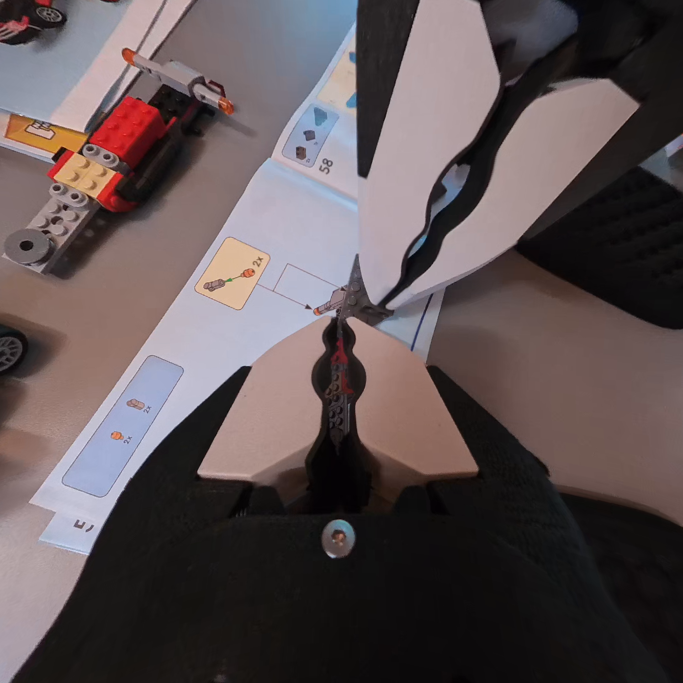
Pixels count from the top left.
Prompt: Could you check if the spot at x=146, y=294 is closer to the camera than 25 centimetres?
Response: Yes.

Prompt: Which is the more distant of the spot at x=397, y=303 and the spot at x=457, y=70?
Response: The spot at x=397, y=303.

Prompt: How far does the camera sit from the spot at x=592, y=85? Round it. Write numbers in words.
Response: Seven centimetres.

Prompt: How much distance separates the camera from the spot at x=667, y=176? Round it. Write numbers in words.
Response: Twenty-six centimetres.

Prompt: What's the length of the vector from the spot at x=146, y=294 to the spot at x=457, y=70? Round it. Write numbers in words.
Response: Fifteen centimetres.

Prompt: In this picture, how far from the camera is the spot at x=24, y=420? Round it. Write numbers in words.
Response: Eleven centimetres.

